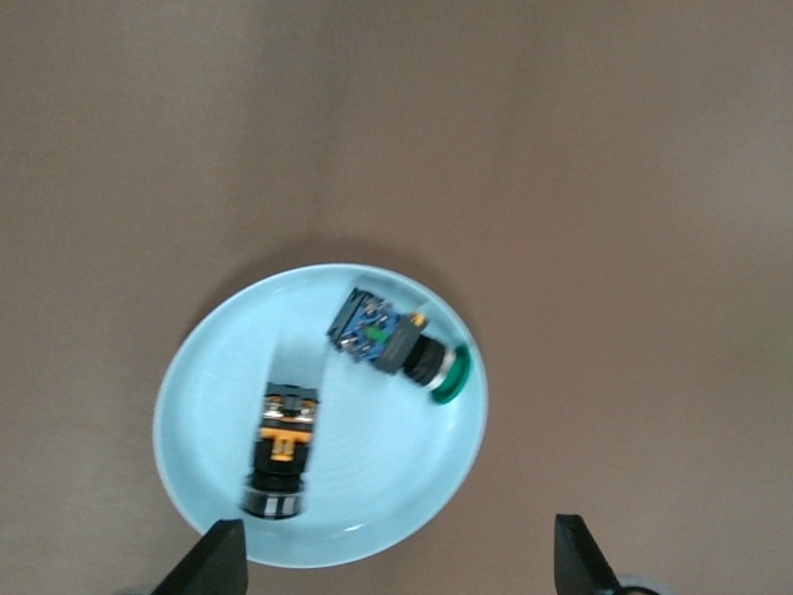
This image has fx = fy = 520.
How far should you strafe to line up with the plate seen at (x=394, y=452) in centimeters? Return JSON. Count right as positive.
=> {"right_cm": -1.7}
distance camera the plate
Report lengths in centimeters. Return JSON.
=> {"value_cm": 33.5}
